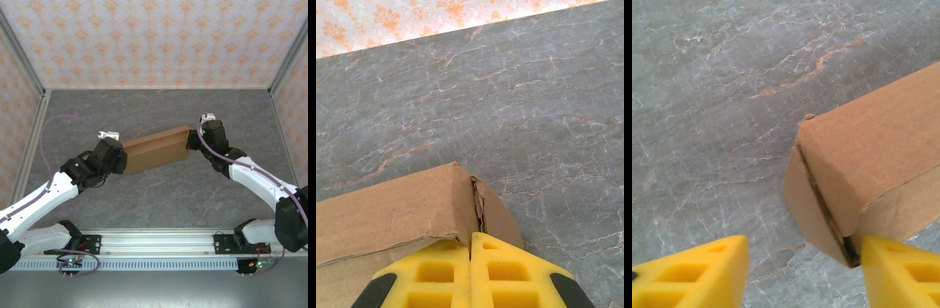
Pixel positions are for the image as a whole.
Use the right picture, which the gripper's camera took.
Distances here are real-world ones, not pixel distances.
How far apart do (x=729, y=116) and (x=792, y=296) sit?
203mm

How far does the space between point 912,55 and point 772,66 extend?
185 mm

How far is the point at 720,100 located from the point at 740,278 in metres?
0.25

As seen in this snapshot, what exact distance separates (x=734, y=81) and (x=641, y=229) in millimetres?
194

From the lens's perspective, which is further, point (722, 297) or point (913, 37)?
point (913, 37)

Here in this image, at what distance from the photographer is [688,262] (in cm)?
7.3

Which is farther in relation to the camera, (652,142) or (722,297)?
(652,142)

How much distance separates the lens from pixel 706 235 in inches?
10.19

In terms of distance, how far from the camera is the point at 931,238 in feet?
0.82

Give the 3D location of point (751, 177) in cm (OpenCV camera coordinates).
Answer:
(-3.7, 2.6, 27.6)

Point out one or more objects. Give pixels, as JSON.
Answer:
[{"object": "paper box", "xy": [902, 148]}]

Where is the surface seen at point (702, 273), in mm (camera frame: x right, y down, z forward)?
(-22, 32, 68)

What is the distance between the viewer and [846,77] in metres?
0.31

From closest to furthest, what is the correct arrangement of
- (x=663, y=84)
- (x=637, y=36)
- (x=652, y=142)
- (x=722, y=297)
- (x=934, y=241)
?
(x=722, y=297)
(x=934, y=241)
(x=652, y=142)
(x=663, y=84)
(x=637, y=36)

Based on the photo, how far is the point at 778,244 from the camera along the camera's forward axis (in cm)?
25.3

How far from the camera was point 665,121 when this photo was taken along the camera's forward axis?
30.1cm

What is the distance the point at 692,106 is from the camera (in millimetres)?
306

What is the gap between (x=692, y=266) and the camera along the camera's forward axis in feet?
0.24
